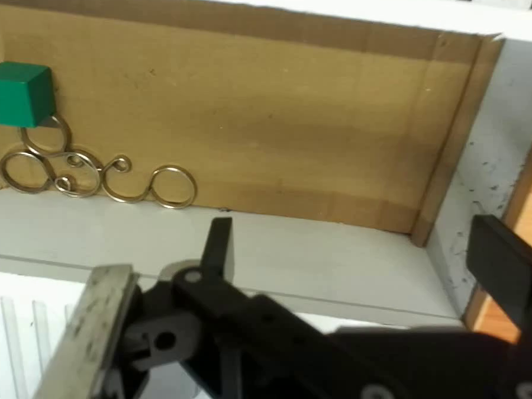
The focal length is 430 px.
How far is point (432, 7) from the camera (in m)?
0.203
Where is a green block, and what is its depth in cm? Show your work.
Pixel: (16, 83)
Edges: (13, 62), (21, 127)
Span in pixels = √((21 − 13)² + (127 − 62)²) = 65 px
Actual span ≈ 4.1 cm
Distance from the camera = focal length × actual span ÷ span in pixels = 430 × 4.1 ÷ 65 = 27.1 cm
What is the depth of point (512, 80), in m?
0.224
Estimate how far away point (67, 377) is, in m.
0.078
